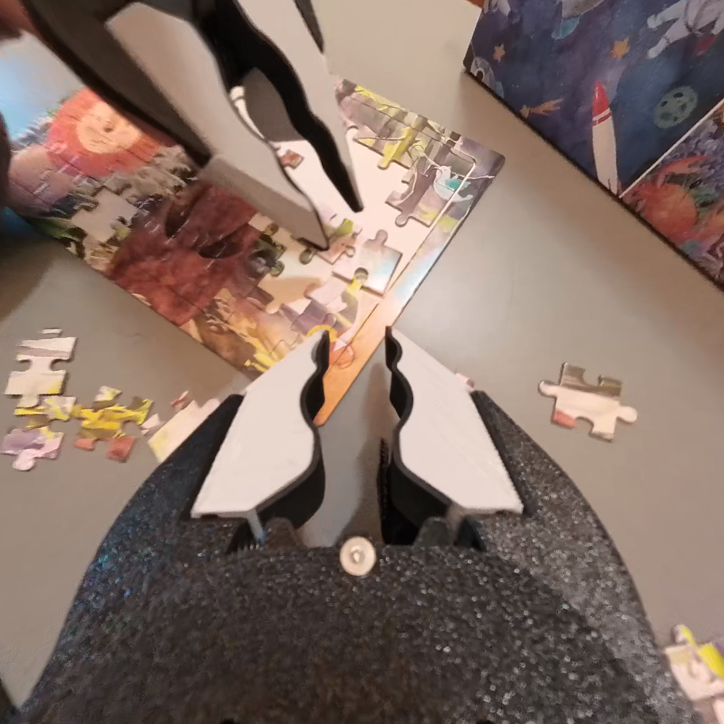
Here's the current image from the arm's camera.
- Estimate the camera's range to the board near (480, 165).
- About 206 millimeters
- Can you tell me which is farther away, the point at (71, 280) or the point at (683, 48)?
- The point at (71, 280)
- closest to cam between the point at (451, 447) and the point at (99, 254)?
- The point at (451, 447)
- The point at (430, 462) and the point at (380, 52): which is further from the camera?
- The point at (380, 52)
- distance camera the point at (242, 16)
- About 113 millimeters
